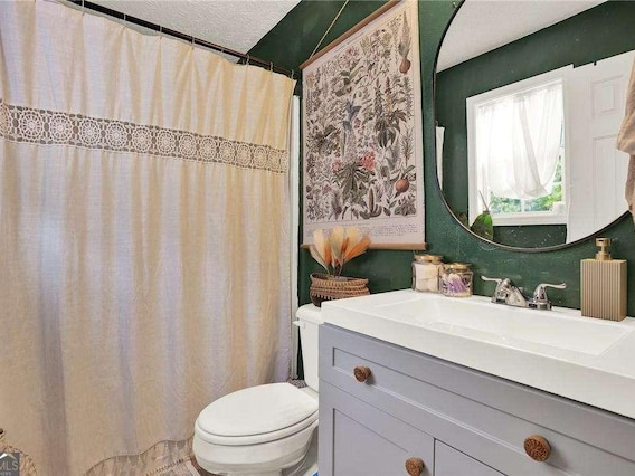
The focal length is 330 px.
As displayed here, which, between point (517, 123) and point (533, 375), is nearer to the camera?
point (533, 375)

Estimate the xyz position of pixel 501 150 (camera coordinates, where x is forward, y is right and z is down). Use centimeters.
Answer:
(112, 60, -29)

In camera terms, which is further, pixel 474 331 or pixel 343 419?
pixel 343 419

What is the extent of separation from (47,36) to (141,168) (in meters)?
0.60

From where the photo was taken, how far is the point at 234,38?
225cm

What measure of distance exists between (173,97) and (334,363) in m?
1.42

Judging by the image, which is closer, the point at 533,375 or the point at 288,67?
the point at 533,375

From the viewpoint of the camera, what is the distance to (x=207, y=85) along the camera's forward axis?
168cm

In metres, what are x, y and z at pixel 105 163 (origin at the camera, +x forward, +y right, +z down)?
(1.43, -0.93, -0.33)

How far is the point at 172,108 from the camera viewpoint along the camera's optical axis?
1.59m

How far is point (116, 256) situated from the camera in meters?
1.46

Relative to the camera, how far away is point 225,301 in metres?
1.72

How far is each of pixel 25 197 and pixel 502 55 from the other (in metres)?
1.82

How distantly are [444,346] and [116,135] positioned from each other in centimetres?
153

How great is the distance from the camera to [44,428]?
1305 mm

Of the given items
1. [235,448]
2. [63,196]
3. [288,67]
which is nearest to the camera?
[235,448]

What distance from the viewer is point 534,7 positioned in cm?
105

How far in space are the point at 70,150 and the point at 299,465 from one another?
1.66 meters

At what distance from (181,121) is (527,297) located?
1610 mm

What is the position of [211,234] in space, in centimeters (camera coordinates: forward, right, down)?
(169, -54, -2)

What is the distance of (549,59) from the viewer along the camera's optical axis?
1.02 meters

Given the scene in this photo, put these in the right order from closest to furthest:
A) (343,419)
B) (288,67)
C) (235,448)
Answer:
1. (343,419)
2. (235,448)
3. (288,67)

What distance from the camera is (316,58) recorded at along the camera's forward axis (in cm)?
182
